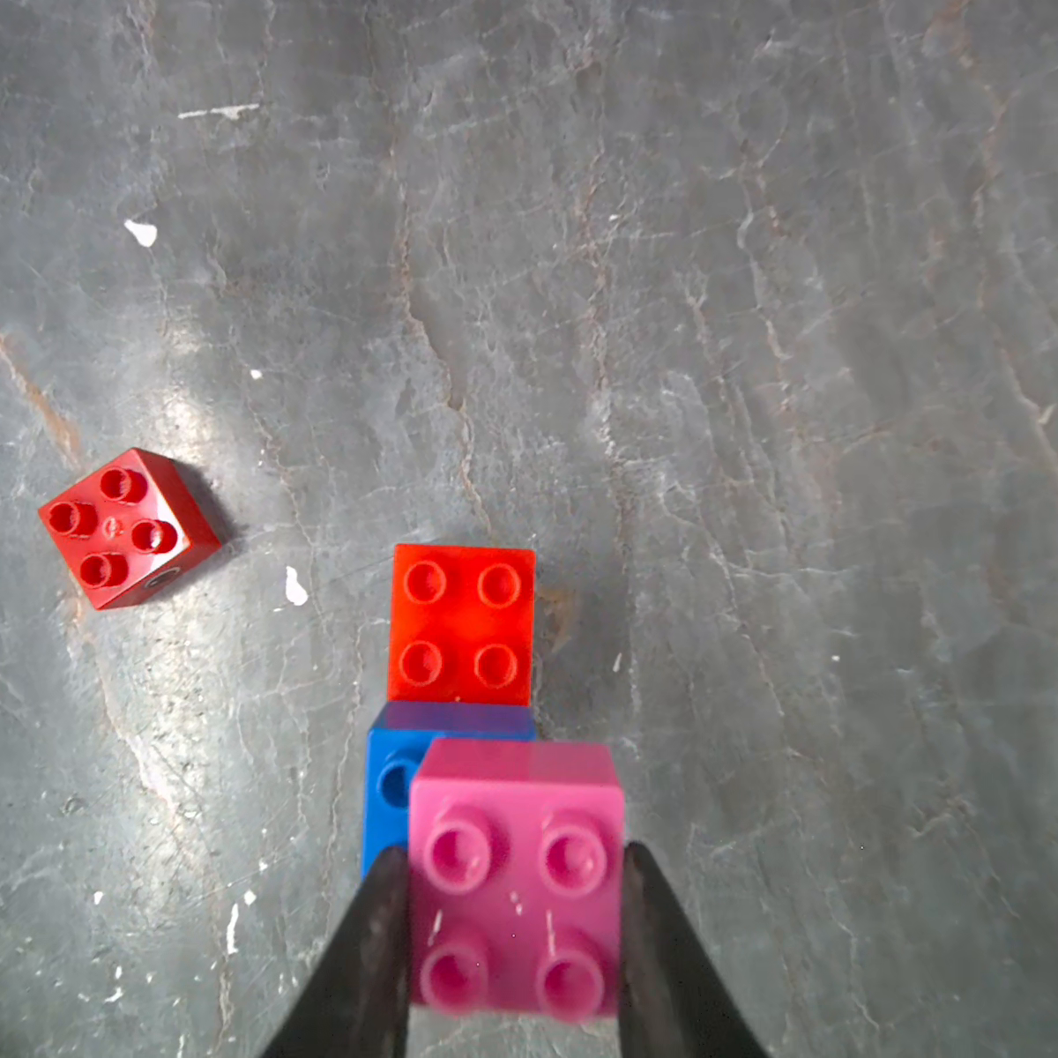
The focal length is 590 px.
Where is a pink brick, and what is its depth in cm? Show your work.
Location: (514, 806)
Edge pixels: (412, 876), (619, 883)
Span in pixels = √((619 - 412)² + (883 - 876)²) = 207 px
Physical span ≈ 3.0 cm
Distance = focal length · physical span / span in pixels = 590 · 3.0 / 207 = 8.6 cm
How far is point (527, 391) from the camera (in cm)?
19.2
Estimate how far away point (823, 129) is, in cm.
20.1
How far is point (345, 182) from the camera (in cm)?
19.3
